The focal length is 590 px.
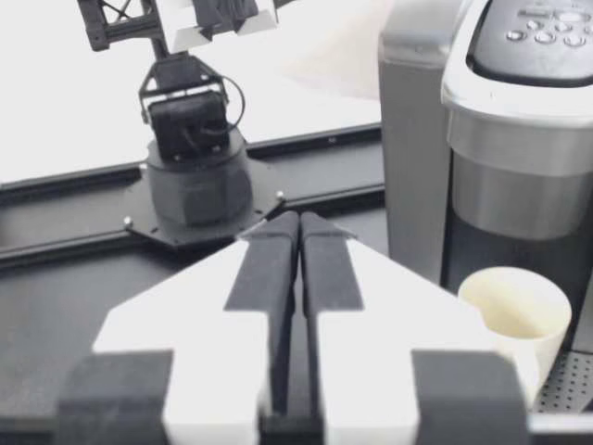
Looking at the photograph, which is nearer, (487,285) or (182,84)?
(487,285)

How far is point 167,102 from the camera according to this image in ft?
2.13

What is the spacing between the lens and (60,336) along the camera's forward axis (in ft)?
1.98

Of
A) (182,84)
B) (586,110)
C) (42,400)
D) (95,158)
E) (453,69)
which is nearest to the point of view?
(586,110)

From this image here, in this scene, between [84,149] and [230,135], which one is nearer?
[230,135]

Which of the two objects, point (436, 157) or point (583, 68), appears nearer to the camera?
point (583, 68)

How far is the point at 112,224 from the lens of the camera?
2.506 feet

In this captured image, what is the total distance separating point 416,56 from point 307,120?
55.0 centimetres

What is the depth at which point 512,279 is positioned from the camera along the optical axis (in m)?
0.45

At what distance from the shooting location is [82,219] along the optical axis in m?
0.78

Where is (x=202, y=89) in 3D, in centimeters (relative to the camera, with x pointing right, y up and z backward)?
(-10.3, 16.0, -66.5)

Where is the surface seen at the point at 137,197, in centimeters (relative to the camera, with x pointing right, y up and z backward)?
(-20.2, 4.4, -76.4)

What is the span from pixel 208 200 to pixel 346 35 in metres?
0.45

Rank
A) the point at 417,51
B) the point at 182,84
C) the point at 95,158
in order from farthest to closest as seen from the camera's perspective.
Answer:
the point at 95,158 > the point at 182,84 > the point at 417,51

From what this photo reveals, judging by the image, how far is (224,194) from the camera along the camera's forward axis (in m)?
0.69

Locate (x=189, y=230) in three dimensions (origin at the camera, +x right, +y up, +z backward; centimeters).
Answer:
(-12.2, 0.1, -69.2)

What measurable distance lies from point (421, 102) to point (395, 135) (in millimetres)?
37

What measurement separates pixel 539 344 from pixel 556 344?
22mm

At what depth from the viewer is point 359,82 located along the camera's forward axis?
100.8cm

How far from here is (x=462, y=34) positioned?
0.37m

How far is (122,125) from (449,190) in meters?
0.67

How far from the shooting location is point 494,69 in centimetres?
33.2

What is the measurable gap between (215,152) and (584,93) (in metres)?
0.46
